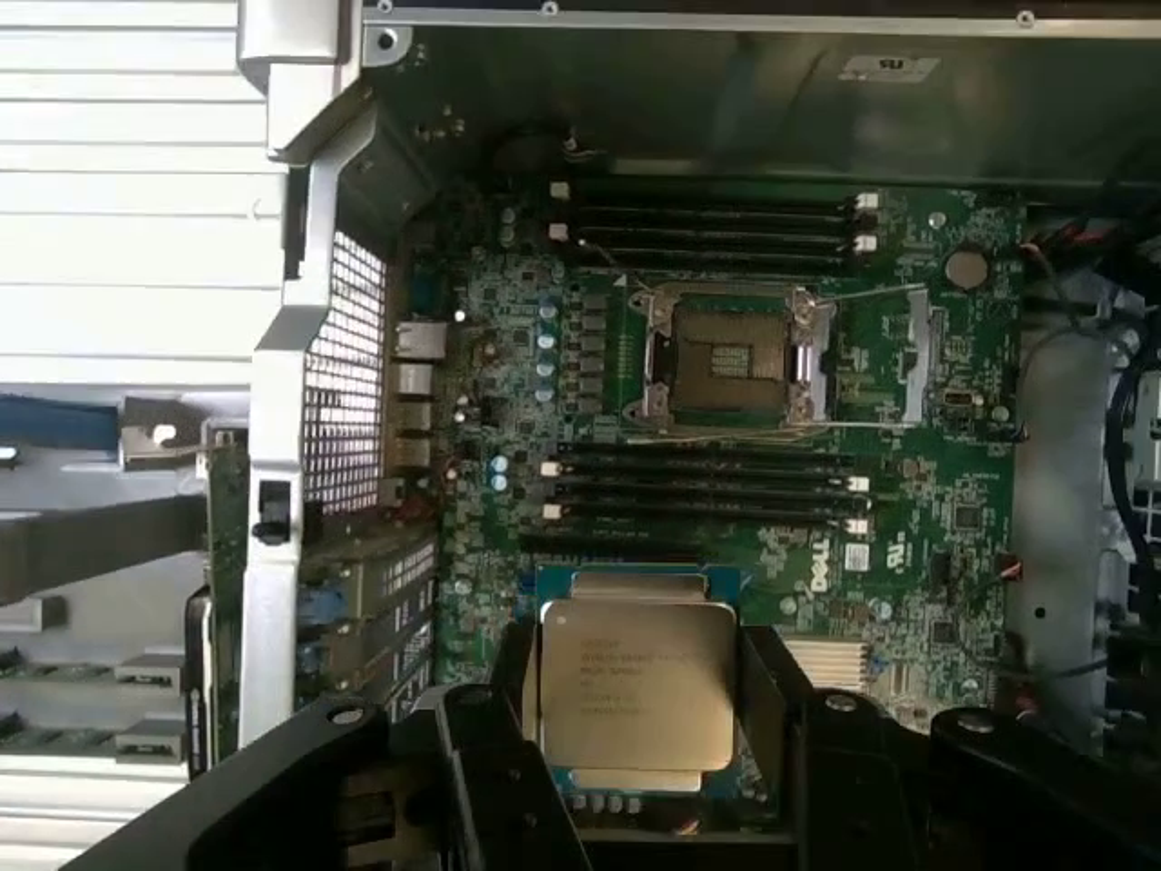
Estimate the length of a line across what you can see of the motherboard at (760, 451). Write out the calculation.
Physical size ≈ 29.9 cm
Endpoints: (425, 438), (1012, 462)
Size in the image = sqrt((1012 - 425)^2 + (462 - 438)^2) = 587 px
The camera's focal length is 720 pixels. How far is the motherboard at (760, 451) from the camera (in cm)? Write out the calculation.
Depth = focal length * physical size / size in the image = 720 * 29.9 / 587 = 36.7 cm
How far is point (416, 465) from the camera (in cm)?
36.0
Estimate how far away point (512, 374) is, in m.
0.368
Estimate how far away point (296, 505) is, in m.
0.221
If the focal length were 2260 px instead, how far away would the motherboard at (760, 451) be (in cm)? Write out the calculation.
Depth = focal length * physical size / size in the image = 2260 * 29.9 / 587 = 115.1 cm
